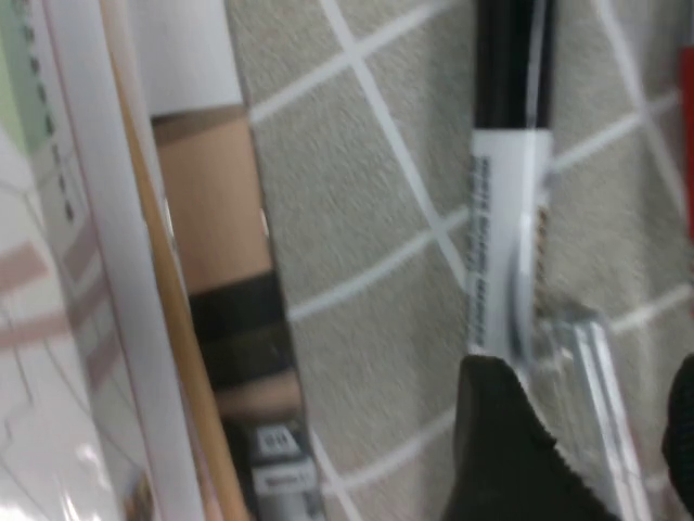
Q1. how far is pixel 213,410 from pixel 478,131 in real life
Measure in millimetres.
A1. 77mm

Q2. How much distance separates the camera from pixel 243,163? Measure in millimetres.
A2. 132mm

Q3. how far away is pixel 501,453 from pixel 503,468
Measure in millimetres.
A3. 4mm

Q4. Along the viewing direction, how far away is pixel 213,410? Measure in millimetres.
A4. 135mm

Q5. Compared with pixel 503,468, is pixel 478,131 closer to the camera?
A5. no

Q6. What's the difference between how far pixel 431,312 is and how far pixel 121,326 is from the camera? Measure in millimetres.
A6. 23mm

Q7. Pixel 121,326 to pixel 431,312, how far? Measure in millimetres.
A7. 63mm

